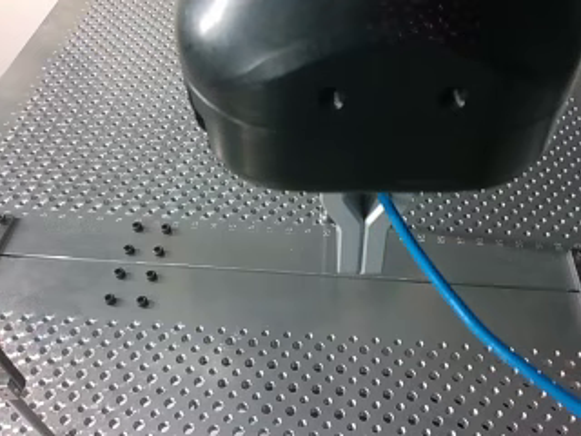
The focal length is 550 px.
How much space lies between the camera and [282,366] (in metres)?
0.476

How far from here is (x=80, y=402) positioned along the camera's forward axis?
18.10 inches

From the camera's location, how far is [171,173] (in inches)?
25.26

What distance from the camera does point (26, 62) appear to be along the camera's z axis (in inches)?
31.25

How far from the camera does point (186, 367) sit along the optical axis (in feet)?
1.567

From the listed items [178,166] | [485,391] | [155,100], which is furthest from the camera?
[155,100]

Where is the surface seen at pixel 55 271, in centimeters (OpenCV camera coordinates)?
(-22.8, 5.2, 55.0)

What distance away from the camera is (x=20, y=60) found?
0.796 meters

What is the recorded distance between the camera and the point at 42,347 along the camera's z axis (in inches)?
19.50

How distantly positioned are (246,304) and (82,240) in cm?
18.9

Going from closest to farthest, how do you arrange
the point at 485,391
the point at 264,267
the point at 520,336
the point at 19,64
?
the point at 485,391
the point at 520,336
the point at 264,267
the point at 19,64

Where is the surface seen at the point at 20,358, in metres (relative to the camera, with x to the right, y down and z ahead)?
(-0.233, 0.122, 0.489)

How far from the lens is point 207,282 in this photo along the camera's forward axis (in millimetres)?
538

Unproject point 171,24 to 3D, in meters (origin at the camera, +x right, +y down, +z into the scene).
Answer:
(-0.179, -0.293, 0.859)

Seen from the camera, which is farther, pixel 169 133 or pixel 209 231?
pixel 169 133

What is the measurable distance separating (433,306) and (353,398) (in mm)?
122

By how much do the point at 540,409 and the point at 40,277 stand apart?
47.0 cm

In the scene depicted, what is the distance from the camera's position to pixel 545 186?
24.24 inches

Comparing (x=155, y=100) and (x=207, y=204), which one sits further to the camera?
(x=155, y=100)

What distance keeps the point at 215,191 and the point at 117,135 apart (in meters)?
0.160

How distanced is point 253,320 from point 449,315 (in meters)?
0.182

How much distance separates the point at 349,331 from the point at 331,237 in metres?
0.113

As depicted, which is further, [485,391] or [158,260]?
[158,260]
